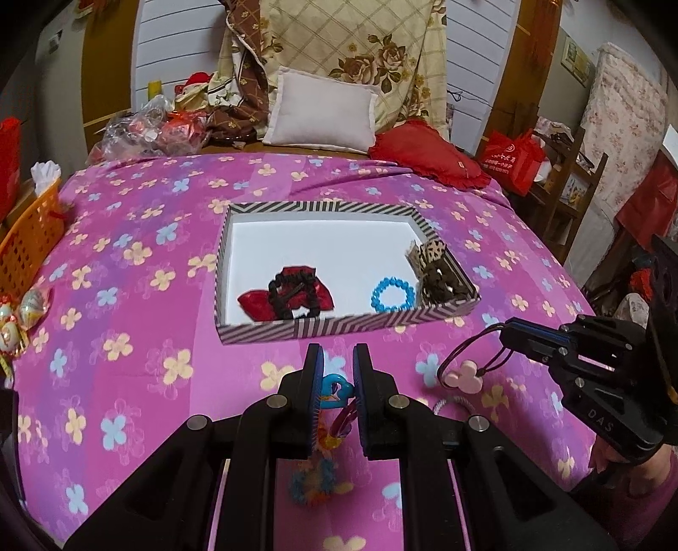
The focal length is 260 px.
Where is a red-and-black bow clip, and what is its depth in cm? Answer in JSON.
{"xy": [293, 294], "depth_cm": 28.8}
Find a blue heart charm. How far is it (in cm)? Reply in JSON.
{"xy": [335, 388], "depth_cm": 12.3}
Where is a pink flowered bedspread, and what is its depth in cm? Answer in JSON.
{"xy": [127, 271], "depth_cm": 28.4}
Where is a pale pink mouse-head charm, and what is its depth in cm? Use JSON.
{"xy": [462, 374], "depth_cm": 20.3}
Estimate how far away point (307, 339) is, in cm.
27.7
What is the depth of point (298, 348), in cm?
26.6
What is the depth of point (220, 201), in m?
0.435
